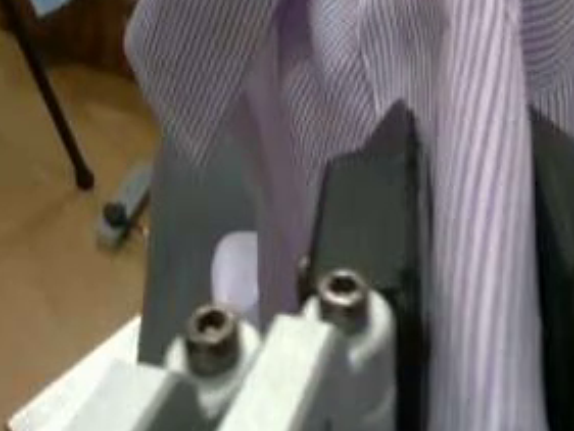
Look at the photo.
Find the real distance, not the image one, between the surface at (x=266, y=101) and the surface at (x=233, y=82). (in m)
Roughly 0.010 m.
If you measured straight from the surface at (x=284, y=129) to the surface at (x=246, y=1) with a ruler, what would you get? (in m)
Roughly 0.029 m.
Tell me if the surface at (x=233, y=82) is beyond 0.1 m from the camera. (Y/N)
Y.
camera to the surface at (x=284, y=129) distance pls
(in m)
Roughly 0.191 m.
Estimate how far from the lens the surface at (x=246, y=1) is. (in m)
Roughly 0.186 m.
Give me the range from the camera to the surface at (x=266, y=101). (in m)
Roughly 0.193 m.
